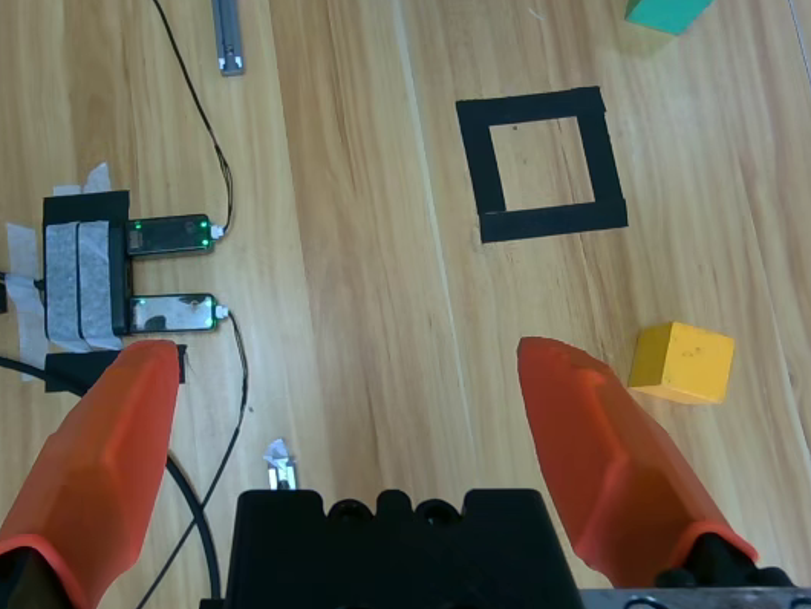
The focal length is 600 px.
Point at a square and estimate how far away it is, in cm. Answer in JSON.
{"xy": [501, 225], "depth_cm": 40.1}
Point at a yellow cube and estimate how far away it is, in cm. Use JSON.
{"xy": [681, 366], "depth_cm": 35.2}
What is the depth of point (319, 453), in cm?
37.8
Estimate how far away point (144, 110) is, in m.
0.40
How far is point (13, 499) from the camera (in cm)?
36.8
